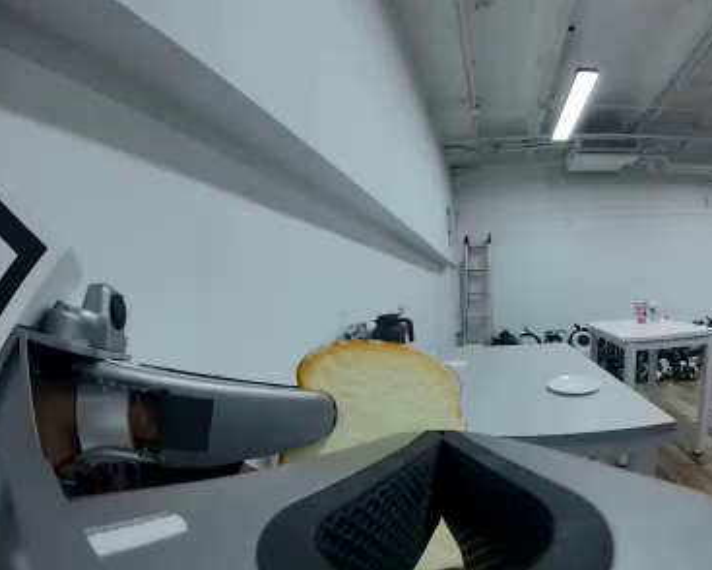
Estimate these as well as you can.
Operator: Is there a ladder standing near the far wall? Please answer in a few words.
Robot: Yes, there is a ladder.
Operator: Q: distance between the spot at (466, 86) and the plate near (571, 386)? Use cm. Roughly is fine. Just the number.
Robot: 285
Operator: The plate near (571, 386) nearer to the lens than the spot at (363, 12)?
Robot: yes
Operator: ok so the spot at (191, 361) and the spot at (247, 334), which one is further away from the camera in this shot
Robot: spot at (247, 334)
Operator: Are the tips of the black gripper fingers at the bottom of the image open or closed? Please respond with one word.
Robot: Closed
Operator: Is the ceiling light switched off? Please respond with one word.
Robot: No
